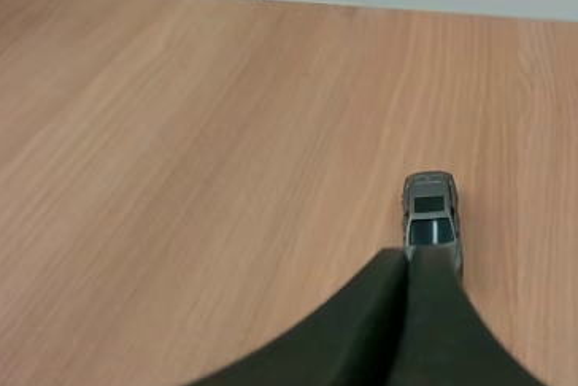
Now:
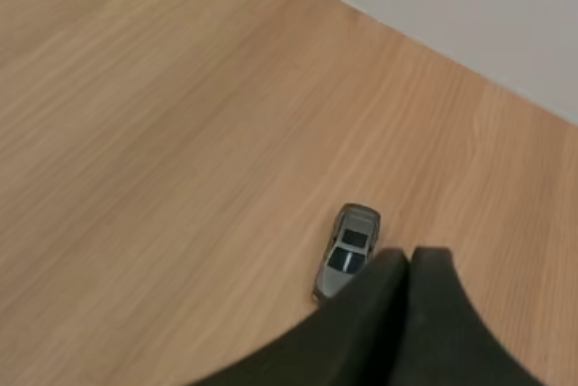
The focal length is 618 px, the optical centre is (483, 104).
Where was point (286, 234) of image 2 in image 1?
[353, 233]
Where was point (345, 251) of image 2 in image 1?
[426, 221]
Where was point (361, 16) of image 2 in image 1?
[358, 10]
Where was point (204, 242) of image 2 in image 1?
[260, 273]
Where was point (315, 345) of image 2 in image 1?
on the gripper
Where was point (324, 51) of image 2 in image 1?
[331, 52]
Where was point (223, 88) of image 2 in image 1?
[233, 120]
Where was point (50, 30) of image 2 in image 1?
[31, 131]
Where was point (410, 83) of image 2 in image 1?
[435, 48]
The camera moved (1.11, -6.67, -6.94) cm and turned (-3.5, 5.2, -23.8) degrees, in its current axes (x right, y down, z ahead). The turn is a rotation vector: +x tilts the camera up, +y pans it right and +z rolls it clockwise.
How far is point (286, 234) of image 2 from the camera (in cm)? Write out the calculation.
In image 1: (353, 233)
Lens distortion: small
Corrected for the turn = (353, 233) rotated by (3.5, -5.2, 23.8) degrees = (262, 122)
Shift in y = 122 − 234 = -112 px
Pixels from centre = 122 − 104 = 18 px
Depth = (focal length × move down − pixels from centre × move ahead) ÷ shift = (618 × (-6.67) − 18 × (-6.94)) ÷ (-112) = (-4122.06 − (-124.92)) ÷ (-112) = -3997.14 ÷ (-112) = 35.7 cm
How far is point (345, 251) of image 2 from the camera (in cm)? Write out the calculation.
In image 1: (426, 221)
Lens distortion: small
Corrected for the turn = (426, 221) rotated by (3.5, -5.2, 23.8) degrees = (336, 140)
Shift in y = 140 − 251 = -111 px
Pixels from centre = 140 − 104 = 36 px
Depth = (focal length × move down − pixels from centre × move ahead) ÷ shift = (618 × (-6.67) − 36 × (-6.94)) ÷ (-111) = (-4122.06 − (-249.84)) ÷ (-111) = -3872.22 ÷ (-111) = 34.9 cm
